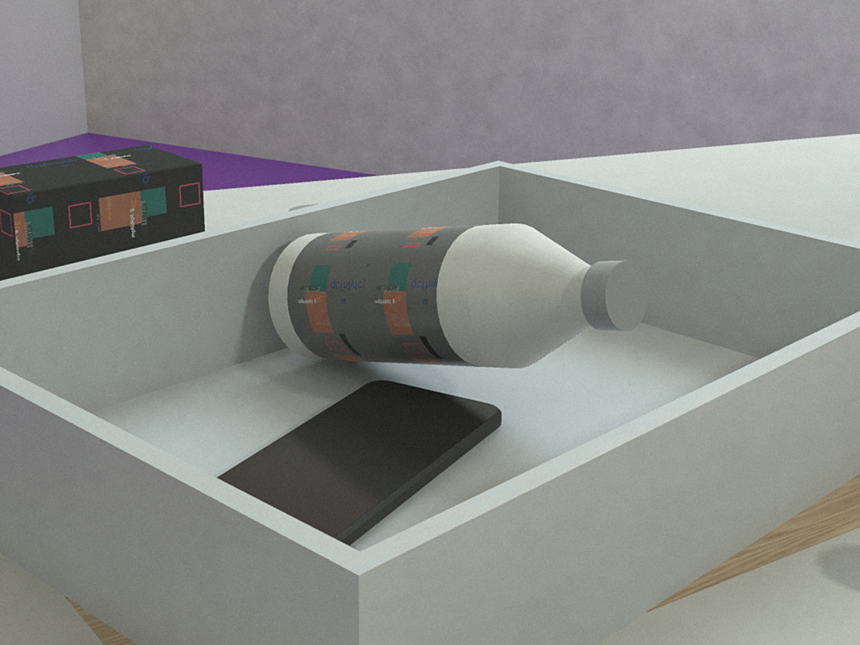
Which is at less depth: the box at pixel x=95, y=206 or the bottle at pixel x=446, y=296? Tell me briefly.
The bottle, by the look of it.
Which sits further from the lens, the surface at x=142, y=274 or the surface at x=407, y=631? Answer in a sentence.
It's the surface at x=142, y=274.
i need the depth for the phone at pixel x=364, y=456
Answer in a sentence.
It's 0.604m away.
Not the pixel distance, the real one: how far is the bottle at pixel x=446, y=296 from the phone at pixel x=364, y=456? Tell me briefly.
Roughly 0.080m.
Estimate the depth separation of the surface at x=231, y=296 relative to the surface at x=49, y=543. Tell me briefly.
About 0.198m further away.
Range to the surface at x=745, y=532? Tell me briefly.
About 0.550m.
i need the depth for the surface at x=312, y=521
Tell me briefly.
0.547m.
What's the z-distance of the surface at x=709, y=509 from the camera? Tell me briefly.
Somewhere near 0.524m.
